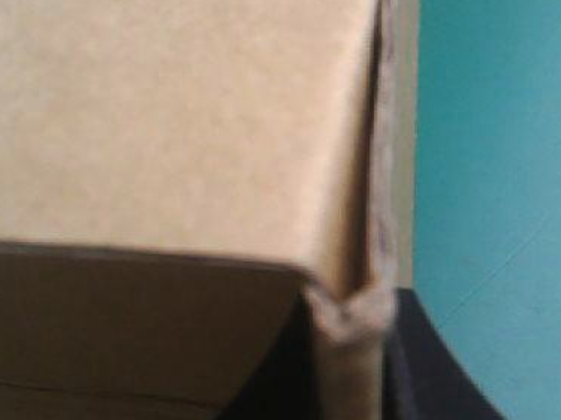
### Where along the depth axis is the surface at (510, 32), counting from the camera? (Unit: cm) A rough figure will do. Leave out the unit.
33

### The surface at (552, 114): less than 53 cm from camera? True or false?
True

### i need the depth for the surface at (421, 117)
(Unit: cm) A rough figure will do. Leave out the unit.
31

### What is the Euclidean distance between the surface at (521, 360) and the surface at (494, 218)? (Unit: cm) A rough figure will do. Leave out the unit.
6

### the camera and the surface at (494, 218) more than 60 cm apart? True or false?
False

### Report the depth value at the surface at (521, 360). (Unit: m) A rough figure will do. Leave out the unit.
0.24

